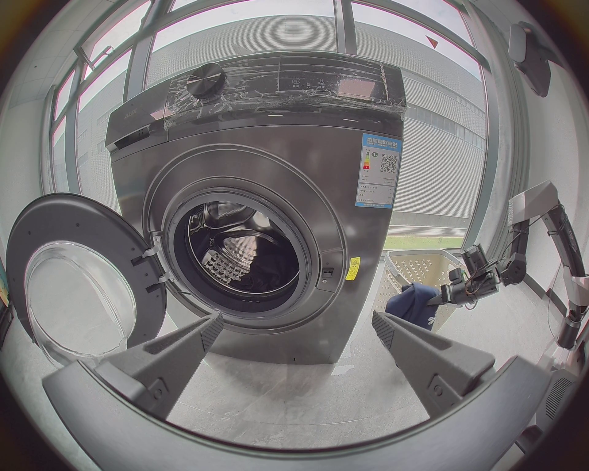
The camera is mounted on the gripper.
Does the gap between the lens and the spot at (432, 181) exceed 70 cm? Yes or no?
yes

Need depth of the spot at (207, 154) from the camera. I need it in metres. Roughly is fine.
0.22 m

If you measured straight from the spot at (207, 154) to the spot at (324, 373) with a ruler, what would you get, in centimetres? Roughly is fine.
73 cm

